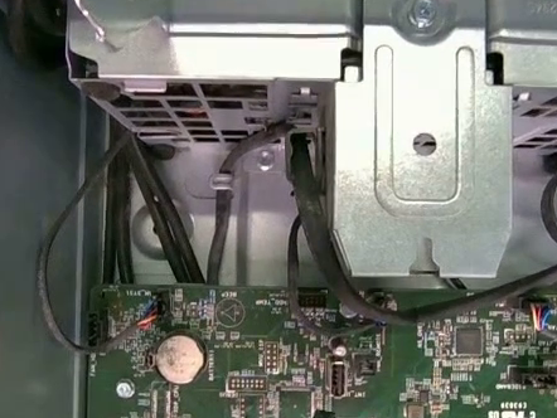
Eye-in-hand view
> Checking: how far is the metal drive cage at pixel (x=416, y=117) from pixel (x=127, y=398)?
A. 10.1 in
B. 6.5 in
B
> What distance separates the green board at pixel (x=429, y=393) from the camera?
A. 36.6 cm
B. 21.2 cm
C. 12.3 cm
B
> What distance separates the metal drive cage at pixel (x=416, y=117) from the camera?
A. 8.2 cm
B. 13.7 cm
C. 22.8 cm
B
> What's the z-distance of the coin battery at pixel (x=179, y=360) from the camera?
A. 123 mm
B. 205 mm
B
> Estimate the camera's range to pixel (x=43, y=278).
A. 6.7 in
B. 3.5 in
A
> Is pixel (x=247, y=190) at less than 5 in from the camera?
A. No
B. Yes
A
